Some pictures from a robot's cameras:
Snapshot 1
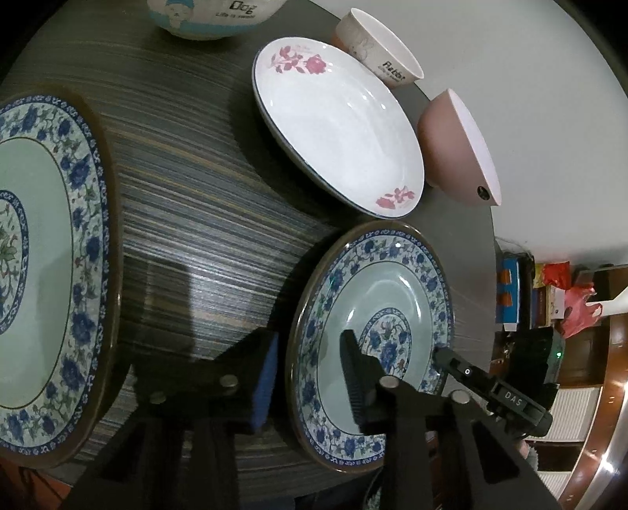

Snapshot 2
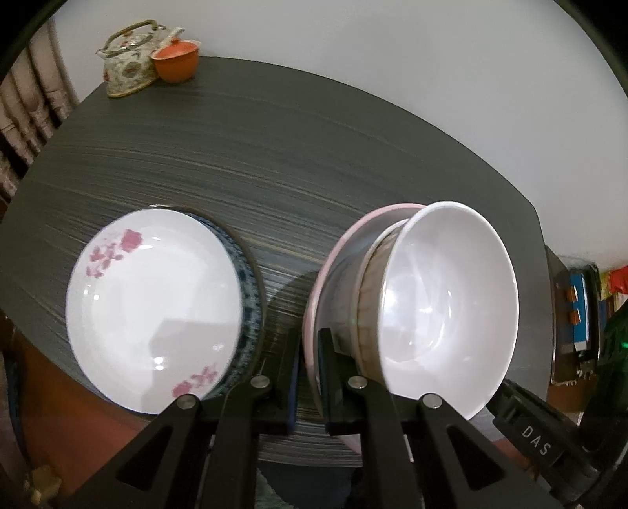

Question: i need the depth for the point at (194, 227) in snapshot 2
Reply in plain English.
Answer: Around 18.4 cm.

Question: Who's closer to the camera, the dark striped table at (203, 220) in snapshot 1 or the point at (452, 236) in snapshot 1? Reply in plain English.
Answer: The dark striped table at (203, 220) in snapshot 1, I think.

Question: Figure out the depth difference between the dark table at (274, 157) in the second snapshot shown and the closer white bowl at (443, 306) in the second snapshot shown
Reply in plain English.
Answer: Something like 11.9 cm.

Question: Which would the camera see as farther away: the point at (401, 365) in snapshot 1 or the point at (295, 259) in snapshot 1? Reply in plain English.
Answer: That's the point at (401, 365) in snapshot 1.

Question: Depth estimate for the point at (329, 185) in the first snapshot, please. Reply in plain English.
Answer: The depth is 12.5 cm.

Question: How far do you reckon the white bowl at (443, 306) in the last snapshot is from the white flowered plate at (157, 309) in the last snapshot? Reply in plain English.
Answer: That's roughly 23.1 cm.

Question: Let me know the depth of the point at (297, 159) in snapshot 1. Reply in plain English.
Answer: Roughly 11.7 cm from the viewpoint.

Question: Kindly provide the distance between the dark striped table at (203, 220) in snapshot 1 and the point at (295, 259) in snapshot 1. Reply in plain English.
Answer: That's roughly 6.1 cm.

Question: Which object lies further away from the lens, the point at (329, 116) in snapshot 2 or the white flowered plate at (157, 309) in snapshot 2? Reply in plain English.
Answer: The point at (329, 116) in snapshot 2 is the more distant one.

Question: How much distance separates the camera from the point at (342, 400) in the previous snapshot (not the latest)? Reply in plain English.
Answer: The depth is 14.7 cm.

